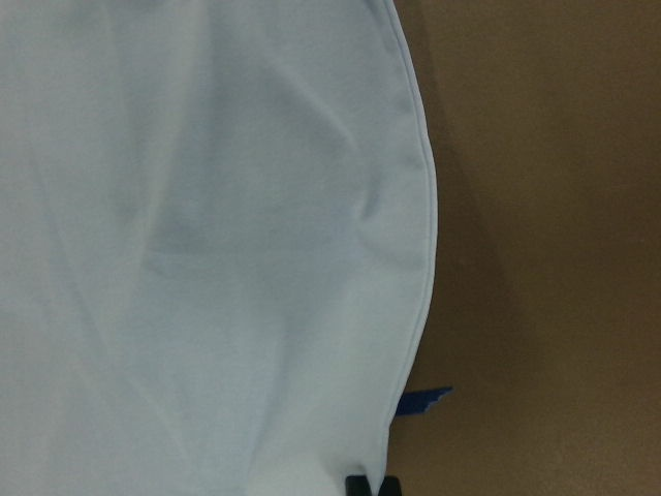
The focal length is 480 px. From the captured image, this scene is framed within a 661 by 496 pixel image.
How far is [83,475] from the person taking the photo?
233 mm

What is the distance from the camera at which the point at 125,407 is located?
0.752 feet

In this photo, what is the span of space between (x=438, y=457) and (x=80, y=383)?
0.174 meters

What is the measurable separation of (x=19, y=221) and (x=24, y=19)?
0.102m

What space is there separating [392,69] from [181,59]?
10.1 cm

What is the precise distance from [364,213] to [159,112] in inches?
4.32

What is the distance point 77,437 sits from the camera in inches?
9.19

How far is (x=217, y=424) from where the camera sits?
22.4 centimetres

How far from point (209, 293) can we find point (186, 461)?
80 millimetres

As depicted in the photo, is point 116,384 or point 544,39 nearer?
point 544,39

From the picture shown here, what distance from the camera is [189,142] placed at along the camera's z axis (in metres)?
0.227

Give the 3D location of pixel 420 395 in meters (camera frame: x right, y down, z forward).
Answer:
(0.040, 0.067, 0.214)

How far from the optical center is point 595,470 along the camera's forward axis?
0.671 feet

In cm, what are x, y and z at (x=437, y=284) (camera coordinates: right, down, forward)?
(4.7, 1.7, 21.3)

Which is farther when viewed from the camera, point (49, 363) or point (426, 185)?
point (49, 363)

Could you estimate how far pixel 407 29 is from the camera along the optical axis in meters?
0.217

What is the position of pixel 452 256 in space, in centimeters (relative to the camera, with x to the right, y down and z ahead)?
(5.4, 0.5, 21.3)

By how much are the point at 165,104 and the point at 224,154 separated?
38 millimetres

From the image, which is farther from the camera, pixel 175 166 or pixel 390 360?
pixel 175 166

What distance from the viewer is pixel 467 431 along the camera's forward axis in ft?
0.694

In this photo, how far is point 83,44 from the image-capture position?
0.771 feet
